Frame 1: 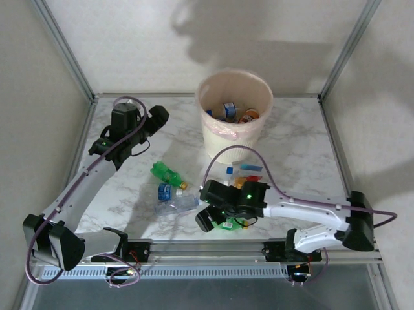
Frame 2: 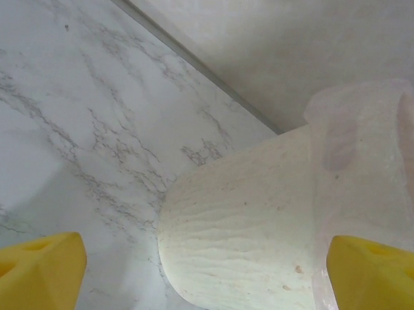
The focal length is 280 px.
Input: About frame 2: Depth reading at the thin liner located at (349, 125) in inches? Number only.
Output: 9
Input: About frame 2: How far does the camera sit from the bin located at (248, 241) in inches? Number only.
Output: 10
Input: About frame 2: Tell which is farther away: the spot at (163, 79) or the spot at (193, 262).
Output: spot at (163, 79)
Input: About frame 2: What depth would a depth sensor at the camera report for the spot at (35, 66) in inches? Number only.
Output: 13
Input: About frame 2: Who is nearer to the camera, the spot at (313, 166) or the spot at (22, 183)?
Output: spot at (313, 166)
